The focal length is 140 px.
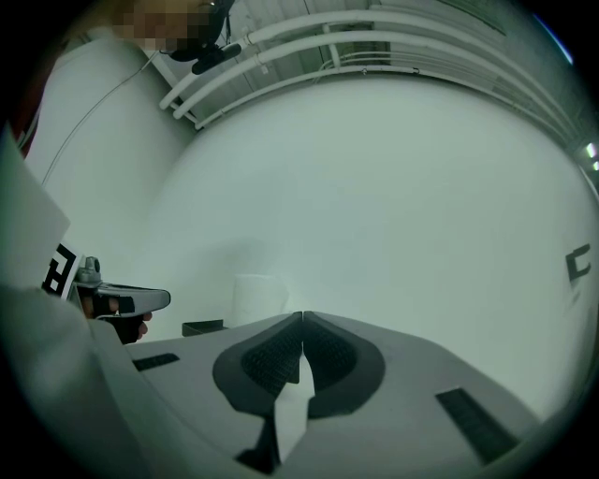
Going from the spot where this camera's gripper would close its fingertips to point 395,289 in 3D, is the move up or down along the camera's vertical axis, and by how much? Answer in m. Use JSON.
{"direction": "down", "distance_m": 0.029}

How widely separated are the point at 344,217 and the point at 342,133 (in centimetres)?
32.4

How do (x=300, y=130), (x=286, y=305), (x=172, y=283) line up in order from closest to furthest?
1. (x=286, y=305)
2. (x=172, y=283)
3. (x=300, y=130)

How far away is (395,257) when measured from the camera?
0.216 meters

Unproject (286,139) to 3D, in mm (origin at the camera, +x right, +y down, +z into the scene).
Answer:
(-50, -364, 450)

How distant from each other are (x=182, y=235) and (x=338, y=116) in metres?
0.741

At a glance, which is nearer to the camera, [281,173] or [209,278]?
[209,278]

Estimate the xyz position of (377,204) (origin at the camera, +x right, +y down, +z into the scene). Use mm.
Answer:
(156, -72, 261)

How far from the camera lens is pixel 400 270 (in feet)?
0.676

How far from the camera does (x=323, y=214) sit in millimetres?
286

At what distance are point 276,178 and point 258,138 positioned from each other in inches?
12.81

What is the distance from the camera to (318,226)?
279 millimetres

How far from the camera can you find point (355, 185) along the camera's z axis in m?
0.292

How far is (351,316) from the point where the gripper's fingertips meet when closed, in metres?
0.148

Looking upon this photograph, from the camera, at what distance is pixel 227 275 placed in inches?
11.75

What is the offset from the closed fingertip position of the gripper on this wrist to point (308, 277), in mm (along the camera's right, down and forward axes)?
(21, 15, 141)

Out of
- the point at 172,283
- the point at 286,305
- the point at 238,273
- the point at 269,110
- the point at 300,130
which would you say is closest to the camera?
the point at 286,305

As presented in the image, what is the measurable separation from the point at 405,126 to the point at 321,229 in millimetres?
479

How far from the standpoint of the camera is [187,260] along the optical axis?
0.363 metres

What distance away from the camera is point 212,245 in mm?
349

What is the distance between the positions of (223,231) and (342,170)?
1.138 feet

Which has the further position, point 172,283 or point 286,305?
point 172,283

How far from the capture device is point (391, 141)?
0.317 metres

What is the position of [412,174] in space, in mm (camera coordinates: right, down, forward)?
(262, -153, 262)

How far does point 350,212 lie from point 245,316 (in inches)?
11.49

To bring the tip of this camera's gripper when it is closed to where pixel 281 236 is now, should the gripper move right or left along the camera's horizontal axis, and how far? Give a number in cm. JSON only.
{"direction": "left", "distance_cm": 3.4}

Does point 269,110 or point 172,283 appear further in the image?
point 269,110
